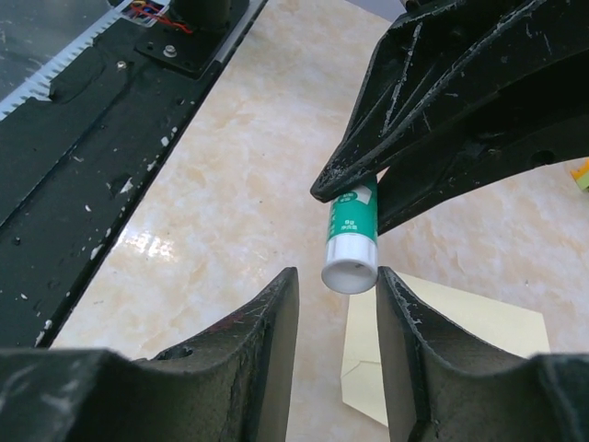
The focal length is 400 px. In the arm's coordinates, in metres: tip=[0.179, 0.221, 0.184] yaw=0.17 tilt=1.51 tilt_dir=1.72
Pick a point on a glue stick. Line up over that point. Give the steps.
Glue stick: at (349, 273)
Going straight down, the gripper lands at: (337, 278)
Offset right in the picture ≈ -0.001 m
Offset up in the picture ≈ -0.005 m
Picture right, in the arm's axes = (cos(yaw), sin(yaw)) = (cos(0.17), sin(0.17)) = (0.986, 0.169)
Picture up, in the arm's axes = (-sin(yaw), cos(yaw)) = (-0.169, 0.986)
Move = offset right · picture right + offset up · picture up = -0.001 · (0.986, 0.169) + (-0.005) · (-0.169, 0.986) = (0.000, -0.005) m
Target = tip + move = (0.179, 0.221) + (0.000, -0.005) = (0.179, 0.216) m
Distance to move = √(0.000² + (-0.005)²) = 0.005 m
Lined up before moving (within 0.02 m)? 0.005 < 0.02, so yes
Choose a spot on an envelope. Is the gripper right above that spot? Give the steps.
Envelope: at (509, 326)
Going straight down, the gripper lands at: (337, 278)
Offset right in the picture ≈ 0.254 m
Offset up in the picture ≈ 0.082 m (measured parallel to the ground, though from here the point appears below the landing spot)
Picture right, in the arm's axes = (cos(yaw), sin(yaw)) = (cos(0.17), sin(0.17)) = (0.986, 0.169)
Picture up, in the arm's axes = (-sin(yaw), cos(yaw)) = (-0.169, 0.986)
Move = offset right · picture right + offset up · picture up = 0.254 · (0.986, 0.169) + 0.082 · (-0.169, 0.986) = (0.237, 0.124) m
Target = tip + move = (0.179, 0.221) + (0.237, 0.124) = (0.416, 0.345) m
Distance to move = √(0.237² + 0.124²) = 0.267 m
Lined up (within 0.02 m)? 0.267 ≥ 0.02, so no
